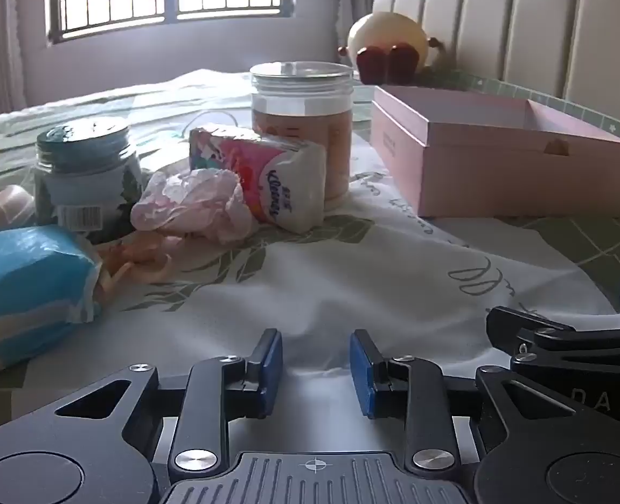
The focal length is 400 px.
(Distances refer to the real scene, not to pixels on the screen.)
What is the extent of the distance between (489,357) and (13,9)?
2.42 metres

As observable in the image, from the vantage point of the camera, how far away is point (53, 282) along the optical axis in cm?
14.5

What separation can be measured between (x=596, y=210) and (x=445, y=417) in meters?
0.29

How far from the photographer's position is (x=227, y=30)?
75.47 inches

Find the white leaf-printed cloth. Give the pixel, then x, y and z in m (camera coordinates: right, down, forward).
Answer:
(313,278), at (0.002, 0.013, 0.204)

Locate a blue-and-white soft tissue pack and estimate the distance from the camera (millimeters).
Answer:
(1, 305), 128 millimeters

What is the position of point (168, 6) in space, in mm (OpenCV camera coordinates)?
(-767, -1322, 1797)

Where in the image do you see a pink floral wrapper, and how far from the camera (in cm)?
(265, 175), 24.5 cm

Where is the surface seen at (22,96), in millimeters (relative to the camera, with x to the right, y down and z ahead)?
(-1529, -818, 1625)

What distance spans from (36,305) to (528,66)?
36.43 inches

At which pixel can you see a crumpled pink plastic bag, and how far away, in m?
[192, 205], 0.221 m

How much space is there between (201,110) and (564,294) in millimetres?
593

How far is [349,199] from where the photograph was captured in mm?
299

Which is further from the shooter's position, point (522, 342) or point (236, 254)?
point (236, 254)

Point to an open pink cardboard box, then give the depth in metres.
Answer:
(502, 154), 0.250 metres

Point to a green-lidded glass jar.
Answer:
[84, 175]

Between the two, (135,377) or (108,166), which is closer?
(135,377)

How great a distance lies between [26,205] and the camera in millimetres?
231

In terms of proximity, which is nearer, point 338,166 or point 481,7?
point 338,166

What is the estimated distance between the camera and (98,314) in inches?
6.94

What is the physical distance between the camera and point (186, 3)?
183.0 centimetres

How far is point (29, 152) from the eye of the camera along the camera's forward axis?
1.551ft

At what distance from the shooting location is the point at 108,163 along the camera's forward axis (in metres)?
0.22
